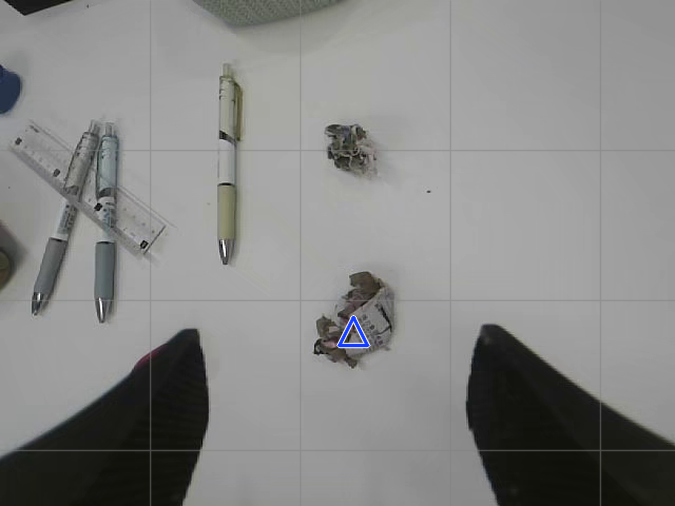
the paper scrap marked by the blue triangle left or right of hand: Right.
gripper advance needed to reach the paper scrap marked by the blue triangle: 14.7 cm.
